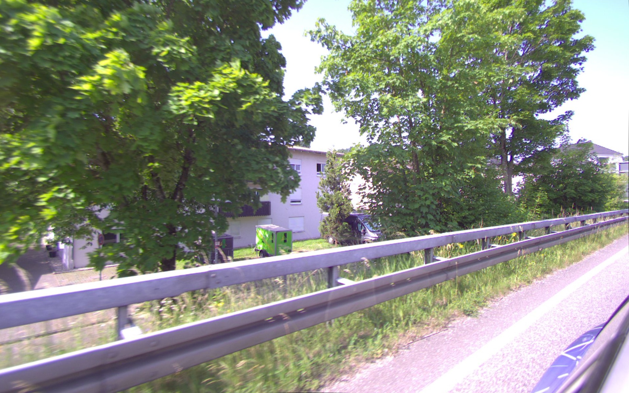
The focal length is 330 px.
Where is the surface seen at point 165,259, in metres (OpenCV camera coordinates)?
(-9.75, 4.32, 21.92)

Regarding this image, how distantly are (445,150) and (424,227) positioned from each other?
2.09 m

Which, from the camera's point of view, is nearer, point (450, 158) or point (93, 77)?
point (93, 77)

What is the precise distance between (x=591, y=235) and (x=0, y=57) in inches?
549

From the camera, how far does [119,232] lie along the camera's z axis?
411 centimetres

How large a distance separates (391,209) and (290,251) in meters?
13.6

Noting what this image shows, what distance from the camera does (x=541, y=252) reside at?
7.37 metres

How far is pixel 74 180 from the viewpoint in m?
3.73

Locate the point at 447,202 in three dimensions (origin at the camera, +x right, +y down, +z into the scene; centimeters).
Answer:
(389, 28, 921)

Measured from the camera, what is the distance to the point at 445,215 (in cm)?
874

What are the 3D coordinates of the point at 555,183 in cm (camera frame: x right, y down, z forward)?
(1331, -49, 1767)

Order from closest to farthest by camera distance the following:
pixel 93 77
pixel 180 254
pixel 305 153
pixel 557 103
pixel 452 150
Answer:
pixel 93 77 → pixel 452 150 → pixel 557 103 → pixel 180 254 → pixel 305 153

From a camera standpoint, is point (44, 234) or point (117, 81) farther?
point (44, 234)

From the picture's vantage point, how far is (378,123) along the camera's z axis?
8.26 metres

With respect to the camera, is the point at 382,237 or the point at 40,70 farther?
the point at 382,237

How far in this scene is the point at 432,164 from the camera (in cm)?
888

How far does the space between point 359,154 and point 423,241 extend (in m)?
3.16

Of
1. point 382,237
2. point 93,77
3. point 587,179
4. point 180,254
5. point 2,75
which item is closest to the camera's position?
point 93,77

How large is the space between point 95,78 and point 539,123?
16.1 metres

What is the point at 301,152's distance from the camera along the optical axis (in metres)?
31.9

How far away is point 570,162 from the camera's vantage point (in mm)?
17451

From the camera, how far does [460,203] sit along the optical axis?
857 cm

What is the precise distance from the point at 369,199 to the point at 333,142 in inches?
586
